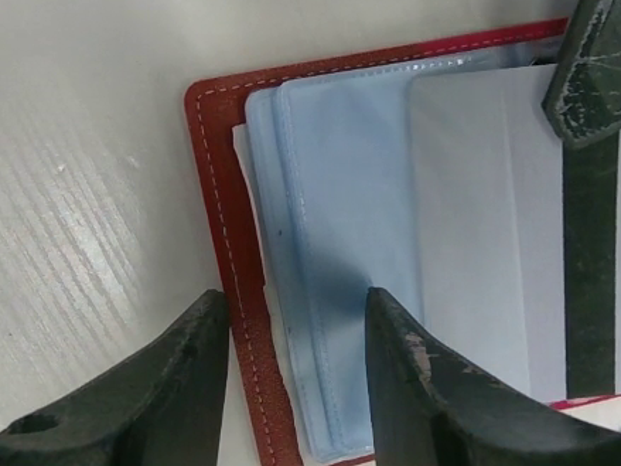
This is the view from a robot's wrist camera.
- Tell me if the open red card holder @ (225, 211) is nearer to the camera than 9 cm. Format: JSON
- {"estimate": false}
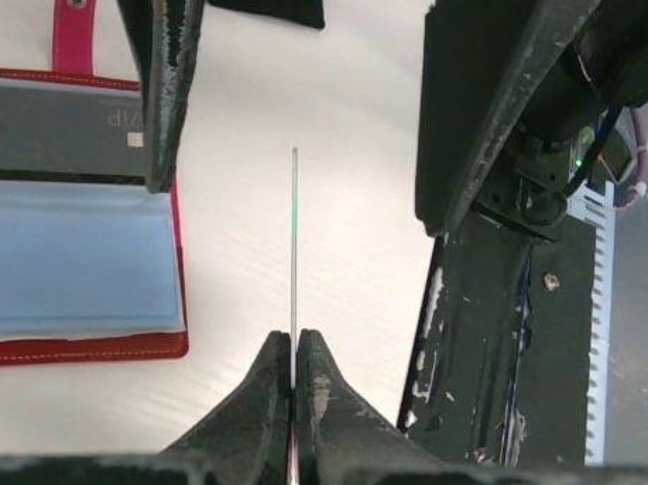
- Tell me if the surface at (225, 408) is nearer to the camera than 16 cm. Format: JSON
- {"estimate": true}
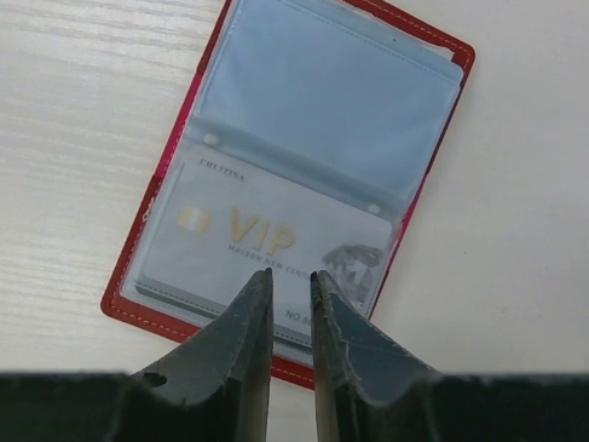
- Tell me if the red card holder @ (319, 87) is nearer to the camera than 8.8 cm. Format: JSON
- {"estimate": false}
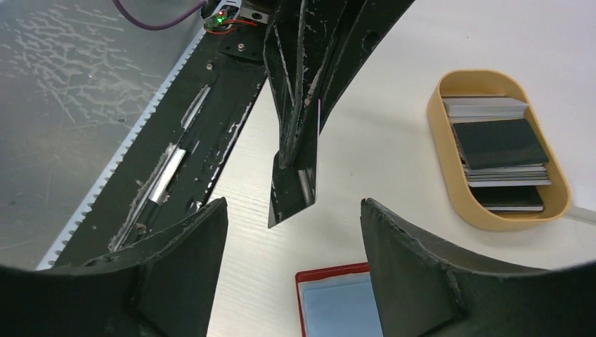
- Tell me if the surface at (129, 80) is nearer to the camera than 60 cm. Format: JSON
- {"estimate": true}
